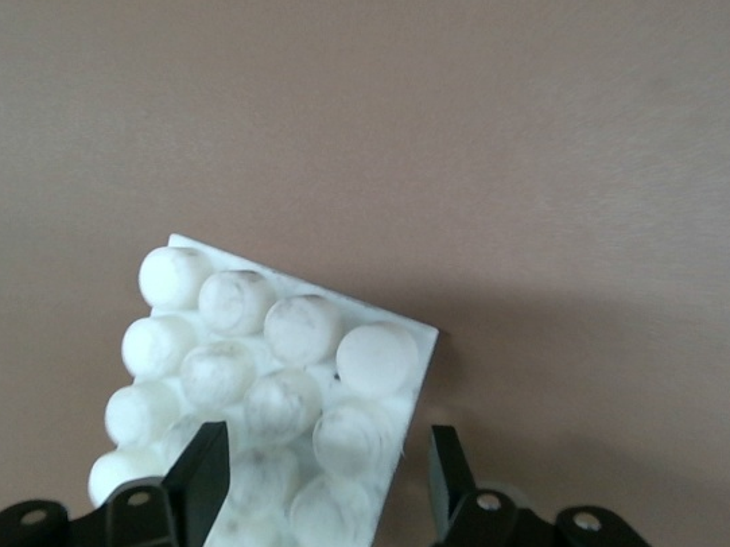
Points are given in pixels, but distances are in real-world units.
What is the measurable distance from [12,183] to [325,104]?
18.7 cm

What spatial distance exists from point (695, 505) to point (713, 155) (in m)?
0.12

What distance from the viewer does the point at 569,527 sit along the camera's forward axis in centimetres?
10.4

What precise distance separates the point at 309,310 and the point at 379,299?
0.06 meters

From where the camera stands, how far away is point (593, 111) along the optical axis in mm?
183

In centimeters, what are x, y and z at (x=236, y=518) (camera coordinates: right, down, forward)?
(-3.8, 7.2, 15.5)

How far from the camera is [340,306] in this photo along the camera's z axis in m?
0.17

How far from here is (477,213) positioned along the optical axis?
199 millimetres

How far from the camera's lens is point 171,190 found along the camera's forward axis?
245mm

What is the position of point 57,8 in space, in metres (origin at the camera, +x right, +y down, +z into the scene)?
(-0.162, -0.139, 0.268)

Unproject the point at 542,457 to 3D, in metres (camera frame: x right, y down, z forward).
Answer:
(0.065, 0.067, 0.192)

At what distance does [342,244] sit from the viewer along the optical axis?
0.715 feet

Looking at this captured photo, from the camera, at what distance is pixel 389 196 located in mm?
211

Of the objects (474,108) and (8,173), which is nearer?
(474,108)

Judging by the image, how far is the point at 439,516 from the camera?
13.4 cm

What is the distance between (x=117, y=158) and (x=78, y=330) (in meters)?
0.09

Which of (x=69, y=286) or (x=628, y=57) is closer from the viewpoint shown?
(x=628, y=57)

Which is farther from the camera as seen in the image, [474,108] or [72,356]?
[72,356]

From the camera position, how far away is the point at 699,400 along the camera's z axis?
0.18 meters

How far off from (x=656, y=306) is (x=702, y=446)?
49mm

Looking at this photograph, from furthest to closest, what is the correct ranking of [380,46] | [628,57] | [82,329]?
[82,329] → [380,46] → [628,57]

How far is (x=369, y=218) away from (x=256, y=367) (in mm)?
79

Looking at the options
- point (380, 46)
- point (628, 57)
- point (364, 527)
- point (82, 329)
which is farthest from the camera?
point (82, 329)
